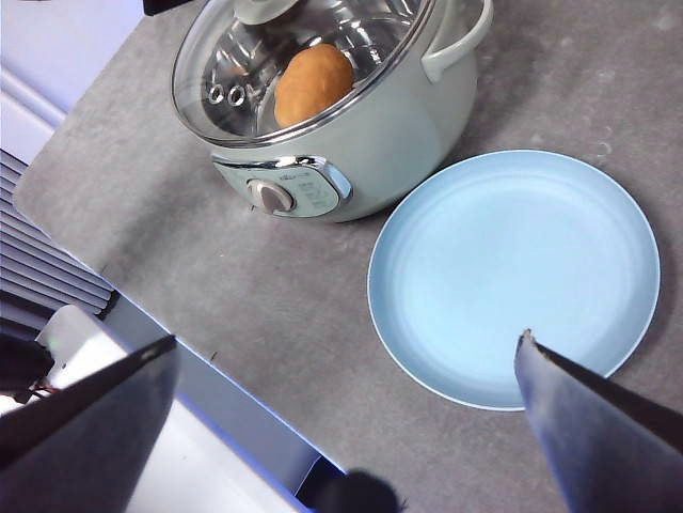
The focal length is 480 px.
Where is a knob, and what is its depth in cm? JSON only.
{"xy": [269, 197], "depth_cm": 38.5}
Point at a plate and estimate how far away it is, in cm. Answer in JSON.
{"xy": [513, 241], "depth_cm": 37.2}
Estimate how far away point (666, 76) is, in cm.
38.1
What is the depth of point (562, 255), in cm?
35.1
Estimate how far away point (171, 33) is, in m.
0.758
